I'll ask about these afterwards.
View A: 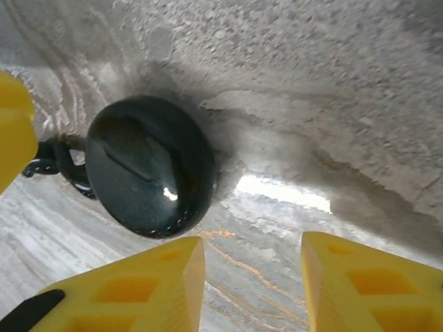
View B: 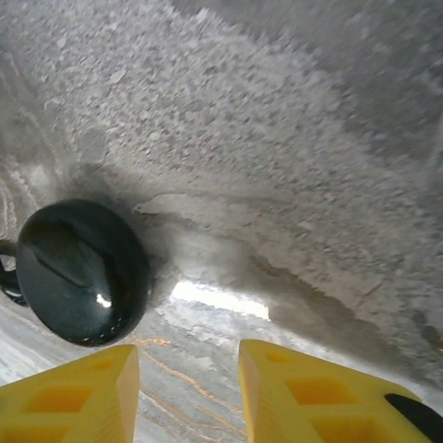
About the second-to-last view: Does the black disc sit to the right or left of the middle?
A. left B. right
A. left
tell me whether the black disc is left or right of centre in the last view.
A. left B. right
A. left
